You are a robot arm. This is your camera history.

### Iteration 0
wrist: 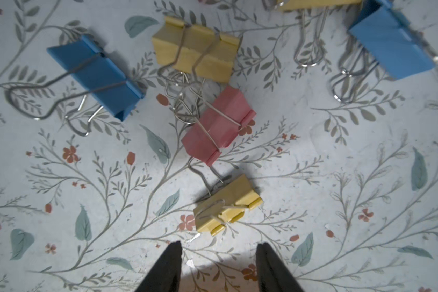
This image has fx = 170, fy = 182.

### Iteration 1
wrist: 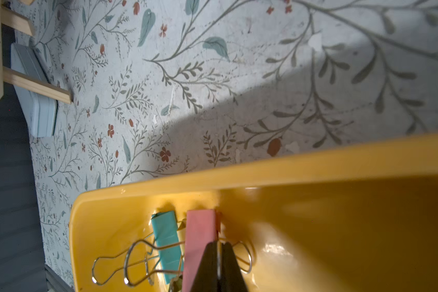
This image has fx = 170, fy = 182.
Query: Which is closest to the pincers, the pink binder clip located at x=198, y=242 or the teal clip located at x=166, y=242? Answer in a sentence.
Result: Of the two candidates, the pink binder clip located at x=198, y=242 and the teal clip located at x=166, y=242, the one nearest the TCP is the pink binder clip.
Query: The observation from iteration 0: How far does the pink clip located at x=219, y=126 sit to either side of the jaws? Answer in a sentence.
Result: Lining my fingers up with the pink clip located at x=219, y=126 takes a sideways move of 0.002 meters left.
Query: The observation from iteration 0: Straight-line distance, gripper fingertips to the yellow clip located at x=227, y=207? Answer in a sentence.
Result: Measured from the fingertips, the yellow clip located at x=227, y=207 is 0.033 meters away.
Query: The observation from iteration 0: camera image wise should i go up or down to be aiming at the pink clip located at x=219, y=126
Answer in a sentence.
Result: To face the pink clip located at x=219, y=126 head-on, the arm should shift in its camera frame up.
